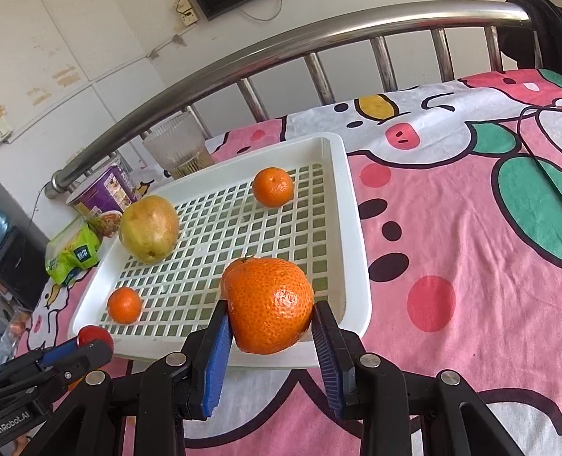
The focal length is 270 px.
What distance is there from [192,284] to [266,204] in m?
0.103

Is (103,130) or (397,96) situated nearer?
(397,96)

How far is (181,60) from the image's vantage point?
4.420 ft

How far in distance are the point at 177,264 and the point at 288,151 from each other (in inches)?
7.05

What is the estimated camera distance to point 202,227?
0.992ft

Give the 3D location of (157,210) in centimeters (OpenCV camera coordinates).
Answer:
(-12.8, -1.9, 26.5)

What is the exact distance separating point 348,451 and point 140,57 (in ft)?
6.052

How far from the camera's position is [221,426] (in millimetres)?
145

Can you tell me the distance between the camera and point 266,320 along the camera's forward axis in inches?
4.00

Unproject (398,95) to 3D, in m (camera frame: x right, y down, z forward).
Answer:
(0.195, -0.219, 0.384)

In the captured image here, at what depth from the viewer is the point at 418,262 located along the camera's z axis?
0.181 metres

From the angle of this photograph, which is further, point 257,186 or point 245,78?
point 245,78

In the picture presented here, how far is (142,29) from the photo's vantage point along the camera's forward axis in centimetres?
116.6

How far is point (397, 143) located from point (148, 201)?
0.940 feet

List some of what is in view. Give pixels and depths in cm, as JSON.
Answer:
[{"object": "mandarin", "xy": [269, 303], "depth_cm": 10.3}, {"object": "white slotted tray", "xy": [356, 226], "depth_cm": 18.2}, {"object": "yellow-green pear", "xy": [148, 227], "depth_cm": 25.4}]

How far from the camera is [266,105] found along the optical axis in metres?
1.491

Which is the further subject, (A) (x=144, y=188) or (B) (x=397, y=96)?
(A) (x=144, y=188)

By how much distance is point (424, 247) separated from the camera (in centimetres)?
18.8
